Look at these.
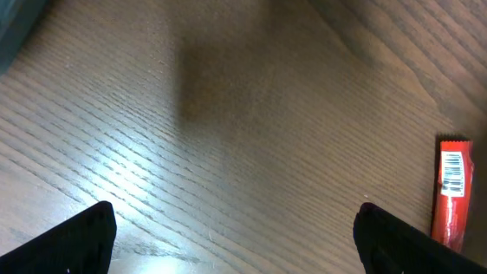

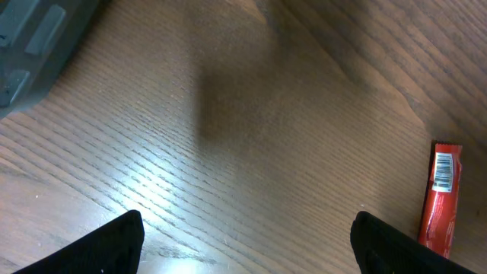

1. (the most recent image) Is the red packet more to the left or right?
right
